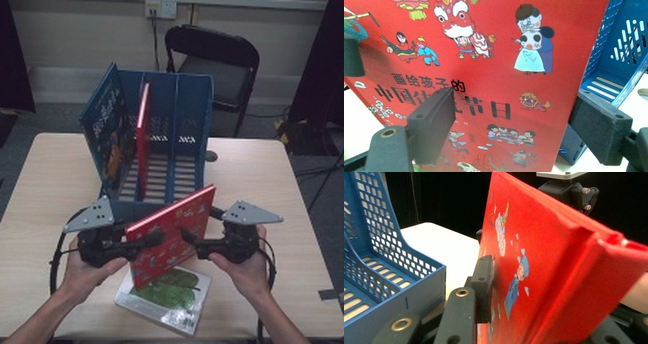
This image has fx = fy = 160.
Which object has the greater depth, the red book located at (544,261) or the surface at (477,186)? The surface at (477,186), by depth.
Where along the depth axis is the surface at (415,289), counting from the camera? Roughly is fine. About 24 cm.
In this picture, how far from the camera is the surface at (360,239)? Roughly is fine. Its depth is about 37 cm.
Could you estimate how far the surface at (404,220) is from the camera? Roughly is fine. It's about 147 cm away.
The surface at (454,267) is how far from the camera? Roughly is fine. Estimated at 43 cm.
